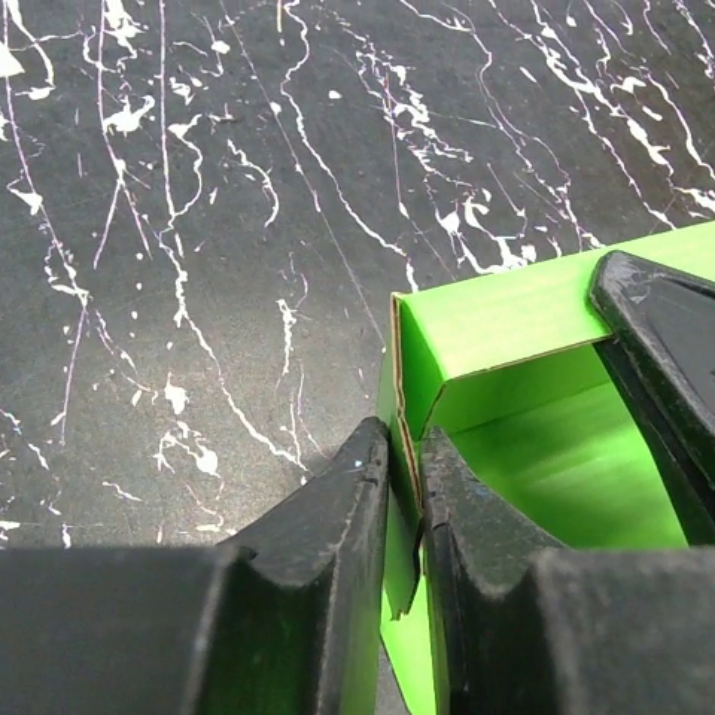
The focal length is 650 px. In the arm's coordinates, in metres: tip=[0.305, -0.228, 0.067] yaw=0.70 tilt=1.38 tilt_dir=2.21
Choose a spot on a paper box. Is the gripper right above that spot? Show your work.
Paper box: pixel (519, 326)
Where the gripper would land: (350, 503)
Offset right in the image ≈ 0.019 m
Offset up in the image ≈ 0.019 m
Image right, in the arm's axes = (cos(yaw), sin(yaw)) = (cos(0.70), sin(0.70)) = (0.765, 0.644)
Image up, in the arm's axes = (-sin(yaw), cos(yaw)) = (-0.644, 0.765)
Move = offset right × image right + offset up × image up = 0.019 × (0.765, 0.644) + 0.019 × (-0.644, 0.765) = (0.002, 0.027) m
Goal = tip + move = (0.305, -0.228) + (0.002, 0.027) = (0.307, -0.201) m
Distance to move = √(0.002² + 0.027²) = 0.027 m
Lined up (within 0.02 m)? 0.027 ≥ 0.02, so no
